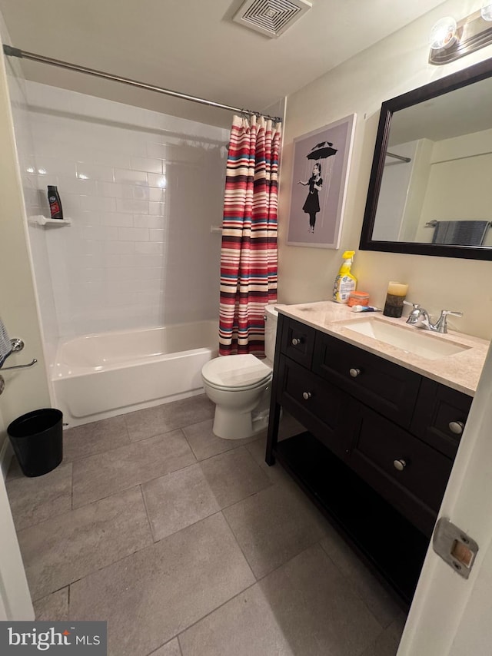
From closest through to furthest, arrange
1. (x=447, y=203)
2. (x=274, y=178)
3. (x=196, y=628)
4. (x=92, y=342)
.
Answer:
(x=196, y=628)
(x=447, y=203)
(x=274, y=178)
(x=92, y=342)

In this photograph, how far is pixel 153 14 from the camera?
130cm

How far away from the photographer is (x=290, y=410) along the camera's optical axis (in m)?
1.42

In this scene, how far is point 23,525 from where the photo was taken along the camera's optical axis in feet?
4.13

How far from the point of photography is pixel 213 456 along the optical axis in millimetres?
1690

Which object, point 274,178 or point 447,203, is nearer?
point 447,203

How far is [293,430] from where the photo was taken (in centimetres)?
198

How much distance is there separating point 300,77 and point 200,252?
153cm

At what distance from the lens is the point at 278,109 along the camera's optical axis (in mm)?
2061

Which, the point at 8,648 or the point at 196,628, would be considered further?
the point at 196,628

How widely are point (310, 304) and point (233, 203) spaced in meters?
0.98

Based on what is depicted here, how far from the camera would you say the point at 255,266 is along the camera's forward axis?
2152 millimetres

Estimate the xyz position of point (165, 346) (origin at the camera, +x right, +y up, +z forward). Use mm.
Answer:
(-789, -185, 2789)

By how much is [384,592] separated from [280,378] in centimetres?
92

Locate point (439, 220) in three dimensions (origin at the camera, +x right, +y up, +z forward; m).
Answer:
(0.85, 0.47, 1.25)

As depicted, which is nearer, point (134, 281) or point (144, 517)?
point (144, 517)

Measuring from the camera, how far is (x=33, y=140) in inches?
78.5

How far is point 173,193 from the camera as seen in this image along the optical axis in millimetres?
2520

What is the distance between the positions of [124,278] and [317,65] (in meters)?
2.03

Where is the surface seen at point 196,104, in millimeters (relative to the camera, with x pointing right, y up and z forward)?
(-369, 1661, 2111)

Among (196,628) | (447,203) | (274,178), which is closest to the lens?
(196,628)

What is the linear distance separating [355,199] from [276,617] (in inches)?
76.0

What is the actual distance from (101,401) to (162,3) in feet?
6.96
